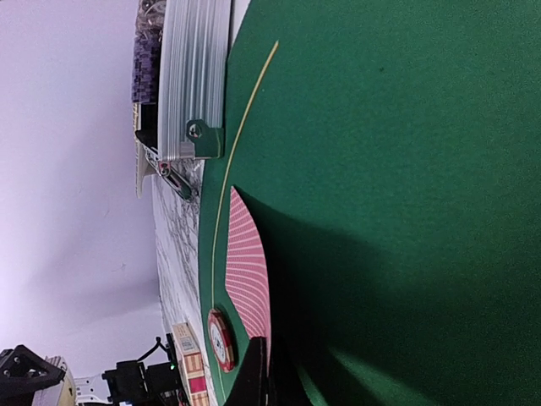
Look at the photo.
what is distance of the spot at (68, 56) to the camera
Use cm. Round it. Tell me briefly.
The estimated depth of the spot at (68, 56) from the camera is 42cm.
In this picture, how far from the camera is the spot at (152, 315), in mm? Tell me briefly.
The z-distance from the camera to the spot at (152, 315) is 690mm.
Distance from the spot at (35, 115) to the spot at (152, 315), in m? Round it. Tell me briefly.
The spot at (152, 315) and the spot at (35, 115) sit about 0.56m from each other.
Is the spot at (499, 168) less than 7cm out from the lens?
yes
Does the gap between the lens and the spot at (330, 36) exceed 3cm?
yes
